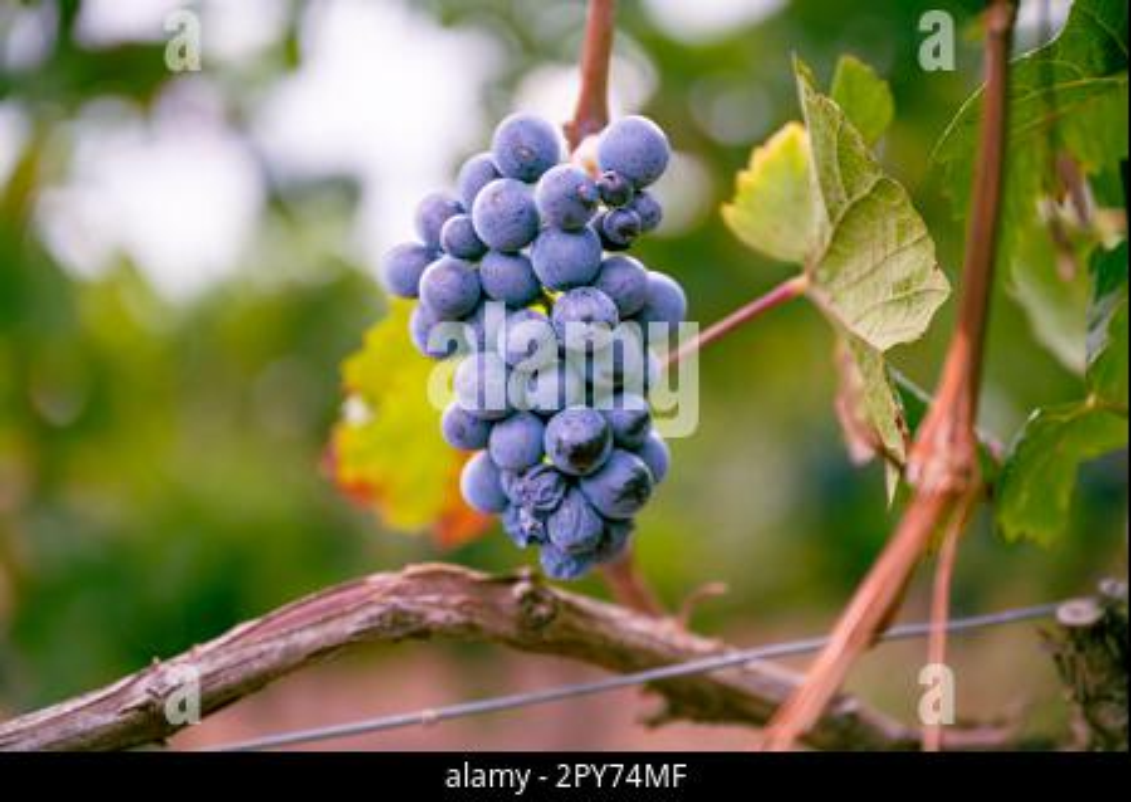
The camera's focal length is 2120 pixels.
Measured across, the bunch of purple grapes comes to 7.3 centimetres.
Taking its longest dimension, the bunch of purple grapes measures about 12.3 centimetres.
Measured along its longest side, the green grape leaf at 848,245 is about 11.6 centimetres.
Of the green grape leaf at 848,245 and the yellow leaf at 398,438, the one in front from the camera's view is the green grape leaf.
